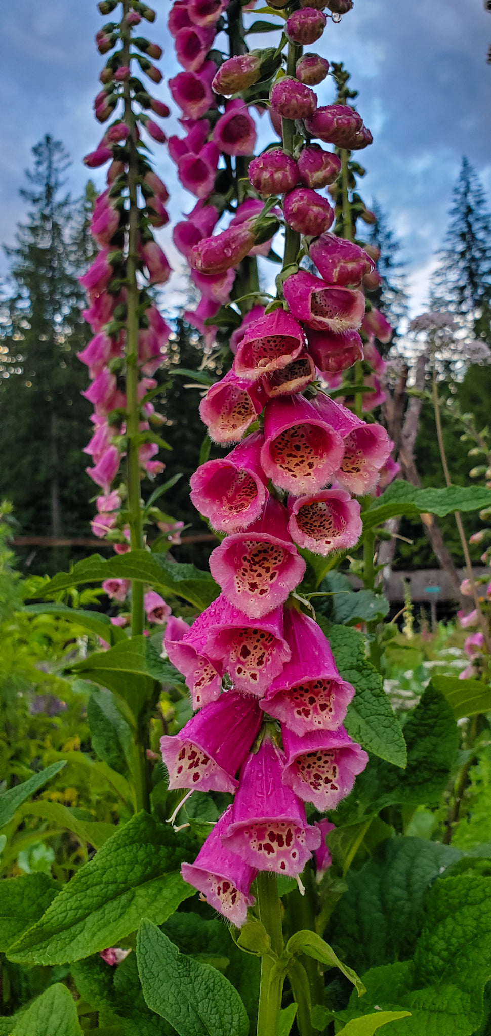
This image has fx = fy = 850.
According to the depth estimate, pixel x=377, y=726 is 0.311 m from the camera.
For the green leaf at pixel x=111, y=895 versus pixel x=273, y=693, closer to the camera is pixel x=273, y=693.
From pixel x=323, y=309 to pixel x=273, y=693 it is 0.131 m.
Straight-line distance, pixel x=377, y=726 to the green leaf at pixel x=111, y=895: 0.121 m.
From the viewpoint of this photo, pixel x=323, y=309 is 0.294 m away.
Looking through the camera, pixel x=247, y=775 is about 0.287 m away.
